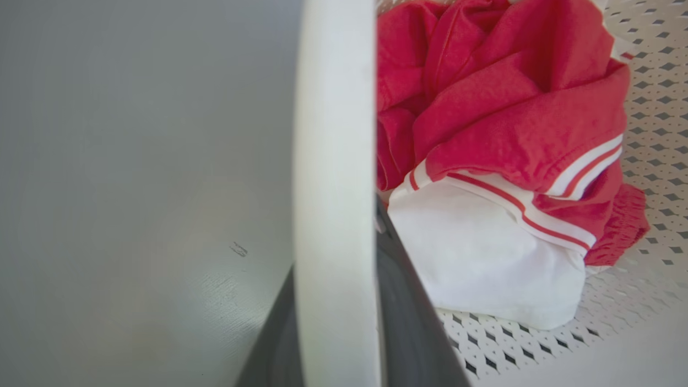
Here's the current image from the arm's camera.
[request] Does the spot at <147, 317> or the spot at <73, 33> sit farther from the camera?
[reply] The spot at <147, 317>.
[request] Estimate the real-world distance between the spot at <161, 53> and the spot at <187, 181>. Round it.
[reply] 14 cm.
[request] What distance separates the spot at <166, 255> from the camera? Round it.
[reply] 30 cm.
